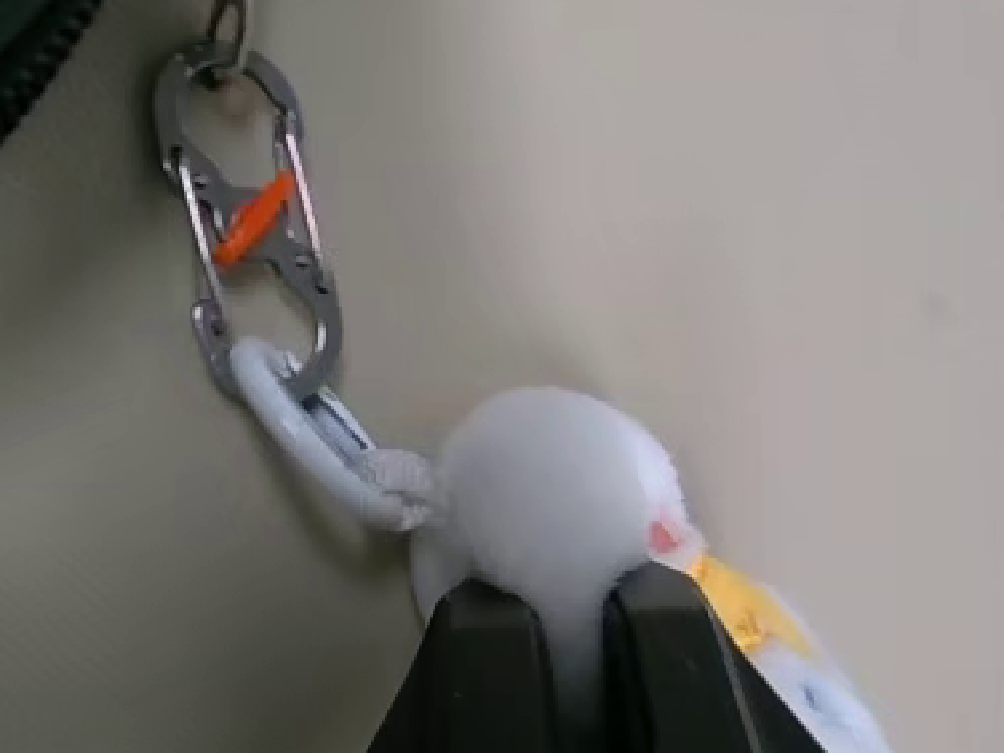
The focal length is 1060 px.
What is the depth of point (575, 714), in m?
0.08
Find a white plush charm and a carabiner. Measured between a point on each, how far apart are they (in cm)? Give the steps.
White plush charm: at (559, 492), depth ≈ 9.1 cm
Carabiner: at (281, 230), depth ≈ 10.3 cm
Difference in the image plane ≈ 3.6 cm
Depth difference = 10.3 - 9.1 = 1.2 cm
Straight-line distance = sqrt(difference in the image plane^2 + depth difference^2) = sqrt(3.6^2 + 1.2^2) = 3.8 cm
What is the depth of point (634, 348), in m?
0.13
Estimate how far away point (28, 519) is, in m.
0.09
